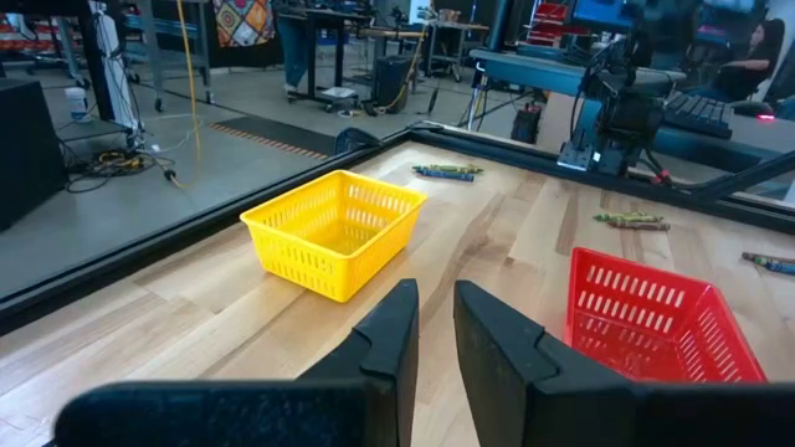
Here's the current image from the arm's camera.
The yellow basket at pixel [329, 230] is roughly 12.9 cm across.
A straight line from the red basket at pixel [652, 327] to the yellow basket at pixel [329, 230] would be 32.0 cm long.
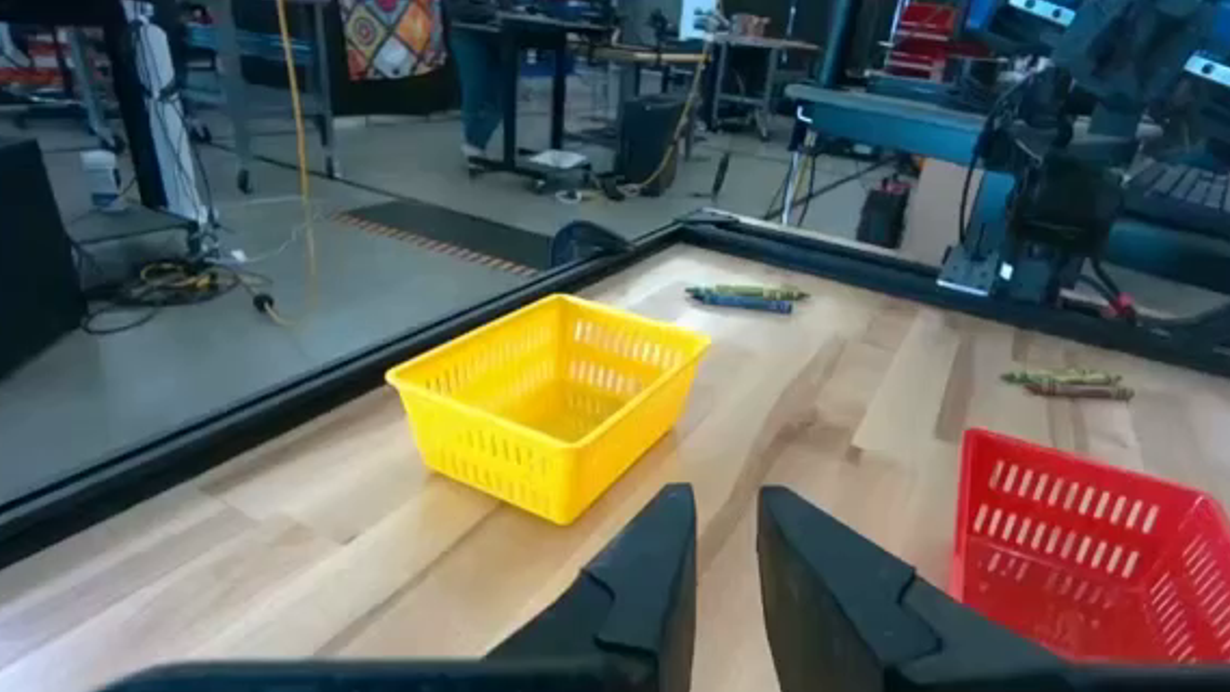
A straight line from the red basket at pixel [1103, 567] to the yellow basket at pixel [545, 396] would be 31.9 cm long.
